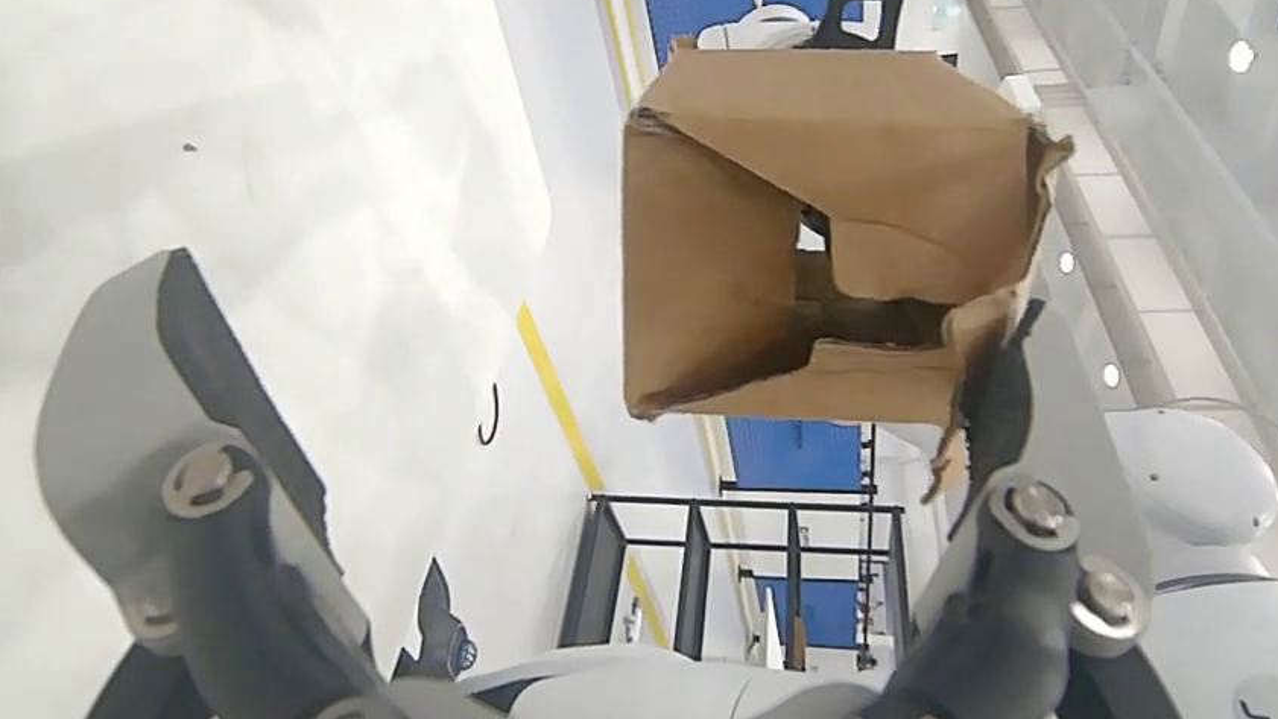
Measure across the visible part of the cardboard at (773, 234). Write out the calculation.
Physical span ≈ 8.1 cm
Endpoints: (623, 229), (1035, 243)
Apparent span = √((1035 - 623)² + (243 - 229)²) = 412 px
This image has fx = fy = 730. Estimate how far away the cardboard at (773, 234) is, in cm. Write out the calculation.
Distance from the camera = focal length × physical span / apparent span = 730 × 8.1 / 412 = 14.4 cm
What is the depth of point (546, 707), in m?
0.580
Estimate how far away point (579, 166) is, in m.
2.705
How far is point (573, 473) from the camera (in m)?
2.486
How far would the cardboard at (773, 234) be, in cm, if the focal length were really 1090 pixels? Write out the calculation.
Distance from the camera = focal length × physical span / apparent span = 1090 × 8.1 / 412 = 21.4 cm
